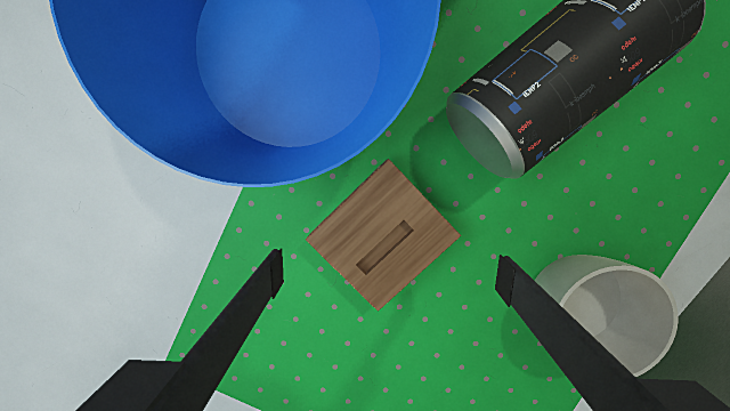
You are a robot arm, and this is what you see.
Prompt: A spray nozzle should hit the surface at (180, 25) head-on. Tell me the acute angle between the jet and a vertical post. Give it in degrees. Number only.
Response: 74

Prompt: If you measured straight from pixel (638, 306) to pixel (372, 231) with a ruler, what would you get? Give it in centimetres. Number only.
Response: 20.3

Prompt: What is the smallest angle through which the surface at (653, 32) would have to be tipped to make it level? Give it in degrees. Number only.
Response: 13

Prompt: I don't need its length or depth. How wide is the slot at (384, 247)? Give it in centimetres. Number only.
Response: 1.0

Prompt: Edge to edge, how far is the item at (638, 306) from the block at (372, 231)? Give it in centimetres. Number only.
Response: 7.3

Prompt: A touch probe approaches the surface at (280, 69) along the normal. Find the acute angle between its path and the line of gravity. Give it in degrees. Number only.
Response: 0

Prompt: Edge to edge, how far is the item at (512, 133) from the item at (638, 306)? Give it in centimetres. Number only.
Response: 7.7

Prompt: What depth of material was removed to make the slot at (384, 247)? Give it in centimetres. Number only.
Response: 0.7

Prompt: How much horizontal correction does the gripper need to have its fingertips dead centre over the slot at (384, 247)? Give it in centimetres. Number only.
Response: 0.3

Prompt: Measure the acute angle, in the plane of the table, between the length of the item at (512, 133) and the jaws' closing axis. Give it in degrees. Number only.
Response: 41

